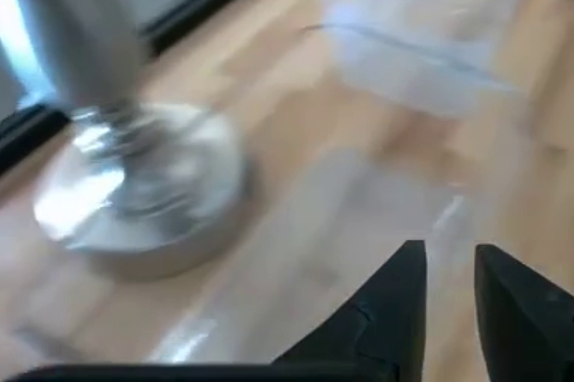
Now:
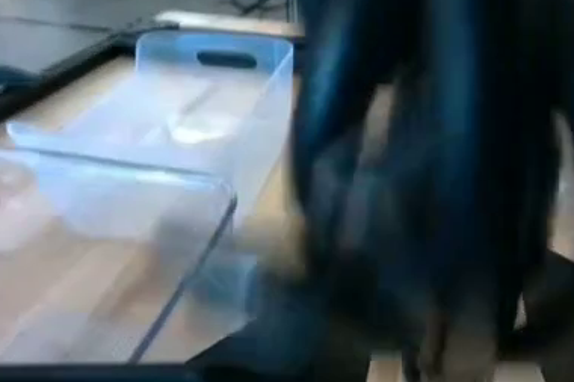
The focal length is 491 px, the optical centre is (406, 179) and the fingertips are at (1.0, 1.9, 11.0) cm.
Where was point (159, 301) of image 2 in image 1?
[424, 158]
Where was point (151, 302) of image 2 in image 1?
[416, 157]
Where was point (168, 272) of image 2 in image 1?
[420, 133]
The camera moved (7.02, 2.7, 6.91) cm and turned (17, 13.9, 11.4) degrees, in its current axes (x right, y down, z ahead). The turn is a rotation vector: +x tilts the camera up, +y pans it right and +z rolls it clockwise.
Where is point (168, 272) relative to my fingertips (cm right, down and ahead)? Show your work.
In image 1: (420, 133)
Lens distortion: small
Without the rotation = (420, 133) rotated by (-17, -13.9, -11.4) degrees = (304, 291)
Shift in x = 304 − 168 = 136 px
Pixels from centre = 304 − 406 = -102 px
Depth = (focal length × move right − pixels from centre × move ahead) ÷ shift = (491 × 7.02 − (-102) × 6.91) ÷ 136 = (3446.82 − (-704.82)) ÷ 136 = 4151.64 ÷ 136 = 30.5 cm
Right of the camera = (x − centre x) × depth ÷ focal length = (168 − 406) × 30.5 ÷ 491 = -14.8 cm
Down from the camera = (y − centre y) × depth ÷ focal length = (272 − 179) × 30.5 ÷ 491 = 5.8 cm
From the fingertips = (right, down, depth) − fingertips = (-14.8, 5.8, 30.5) − (1.0, 1.9, 11.0) = (-15.8, 3.9, 19.5) cm
Between the fingers? no
